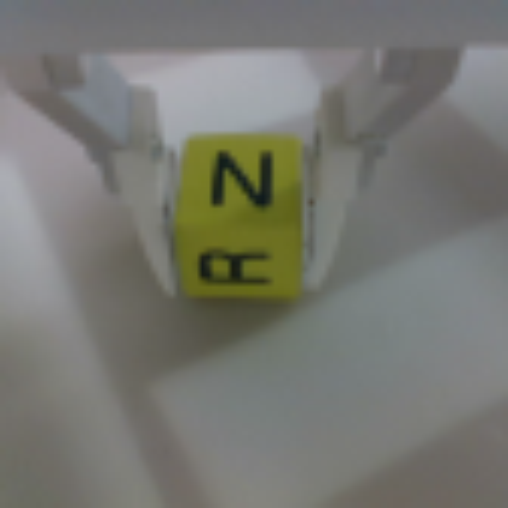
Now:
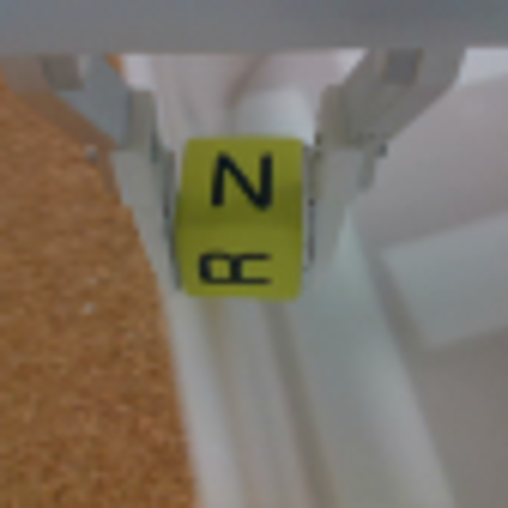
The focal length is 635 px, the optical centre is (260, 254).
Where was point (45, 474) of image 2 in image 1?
out of view
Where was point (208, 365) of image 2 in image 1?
out of view
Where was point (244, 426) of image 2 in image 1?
out of view
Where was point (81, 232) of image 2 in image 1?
out of view
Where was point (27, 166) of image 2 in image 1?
out of view
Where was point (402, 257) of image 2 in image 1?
[197, 404]
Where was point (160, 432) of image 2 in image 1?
out of view
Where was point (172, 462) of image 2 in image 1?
out of view
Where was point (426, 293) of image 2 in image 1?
[246, 464]
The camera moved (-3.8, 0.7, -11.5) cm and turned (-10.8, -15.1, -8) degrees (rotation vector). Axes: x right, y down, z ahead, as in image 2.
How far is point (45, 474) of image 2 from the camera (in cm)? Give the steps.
Match in image 1: out of view, so can't triangulate
Depth by eye: about 26.4 cm
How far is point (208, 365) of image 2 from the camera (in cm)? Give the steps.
Match in image 1: out of view, so can't triangulate
Depth by eye: about 26.9 cm
